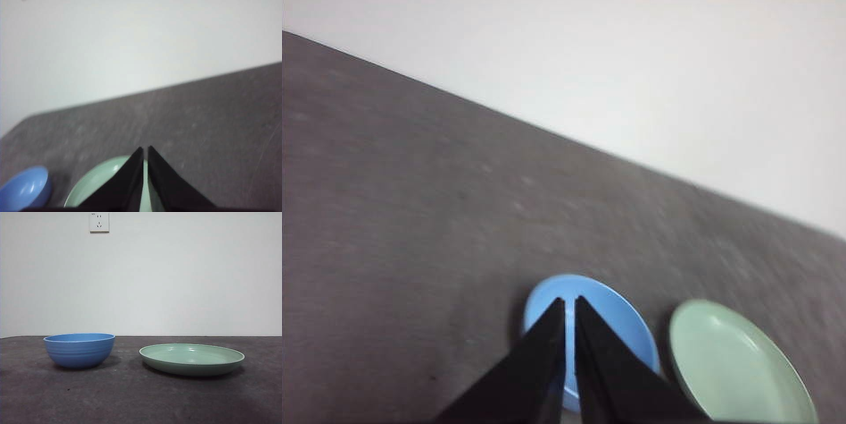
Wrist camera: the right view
As the crow flies, the bowl at 625,322 to the plate at 738,367 is 0.196 m.
In this image, the depth of the spot at pixel 657,251 is roughly 0.628 m.
The estimated distance from the spot at pixel 758,372 to the spot at pixel 657,251 is 0.208 m.
From the lens, the bowl at 625,322 is about 0.420 m away.
Looking through the camera, the spot at pixel 452,196 is about 0.507 m away.
